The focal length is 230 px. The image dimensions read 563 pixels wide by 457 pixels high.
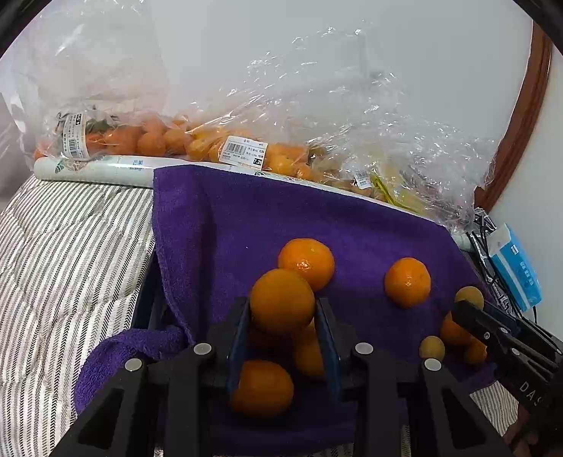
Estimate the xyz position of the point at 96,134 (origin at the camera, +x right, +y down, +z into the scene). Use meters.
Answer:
(-0.225, -0.120, 0.201)

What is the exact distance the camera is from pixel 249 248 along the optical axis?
18.9 cm

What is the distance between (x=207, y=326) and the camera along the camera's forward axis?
128 mm

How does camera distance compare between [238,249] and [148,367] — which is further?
[238,249]

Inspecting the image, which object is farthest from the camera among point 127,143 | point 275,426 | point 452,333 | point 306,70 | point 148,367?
point 306,70

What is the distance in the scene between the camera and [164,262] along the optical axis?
4.77 inches

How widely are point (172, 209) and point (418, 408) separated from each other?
176 mm

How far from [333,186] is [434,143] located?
18.5cm

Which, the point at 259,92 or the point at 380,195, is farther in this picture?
the point at 380,195

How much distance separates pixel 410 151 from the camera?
0.988 ft

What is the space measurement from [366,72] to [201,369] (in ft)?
1.313

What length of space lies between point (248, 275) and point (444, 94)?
48.2cm

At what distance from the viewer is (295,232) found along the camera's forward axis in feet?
0.713

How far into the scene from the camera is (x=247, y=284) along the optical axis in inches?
6.42

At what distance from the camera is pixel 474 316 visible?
0.369 feet

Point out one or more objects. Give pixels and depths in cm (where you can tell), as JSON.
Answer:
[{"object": "purple towel", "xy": [218, 224], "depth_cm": 19.5}, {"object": "striped bedcover", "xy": [58, 247]}, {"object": "orange mandarin", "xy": [282, 300], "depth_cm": 10.5}, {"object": "lone mandarin", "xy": [408, 281], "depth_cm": 16.8}]

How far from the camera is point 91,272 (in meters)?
0.132

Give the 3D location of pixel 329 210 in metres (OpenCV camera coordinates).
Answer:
(0.048, -0.018, 0.235)
